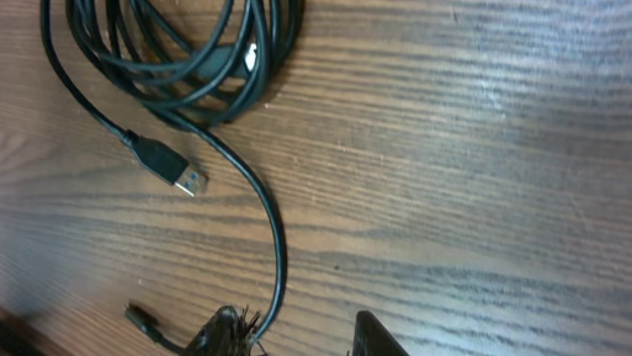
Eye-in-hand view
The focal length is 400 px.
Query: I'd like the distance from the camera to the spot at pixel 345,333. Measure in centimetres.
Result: roughly 19.1 cm
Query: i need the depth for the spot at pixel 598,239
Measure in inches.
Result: roughly 5.3 in
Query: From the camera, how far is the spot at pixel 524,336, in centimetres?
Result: roughly 15.2 cm
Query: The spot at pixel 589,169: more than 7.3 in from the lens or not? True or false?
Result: false
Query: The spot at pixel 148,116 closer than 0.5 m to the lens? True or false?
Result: true
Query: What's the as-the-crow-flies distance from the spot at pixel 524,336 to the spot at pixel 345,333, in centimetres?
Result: roughly 7.7 cm
